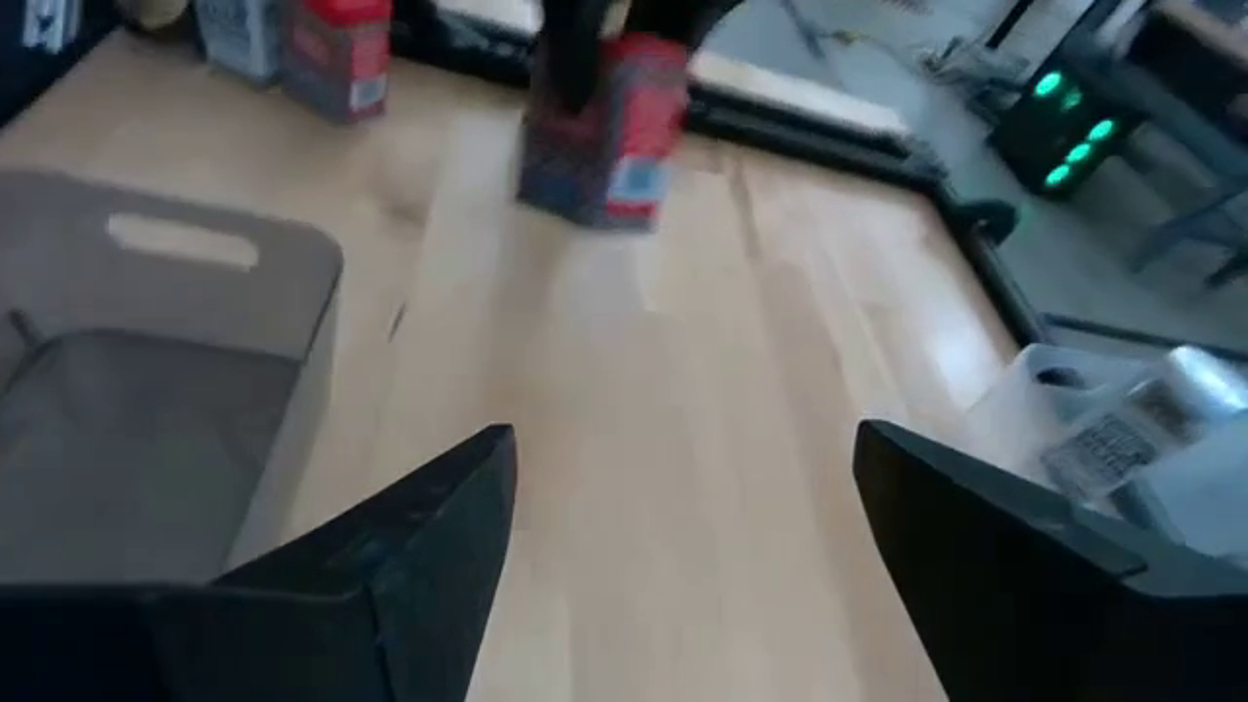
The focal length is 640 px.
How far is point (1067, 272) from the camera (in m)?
2.56
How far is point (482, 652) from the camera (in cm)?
25.7
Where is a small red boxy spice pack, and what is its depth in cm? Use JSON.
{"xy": [595, 166], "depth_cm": 27.5}
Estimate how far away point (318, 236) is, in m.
0.26
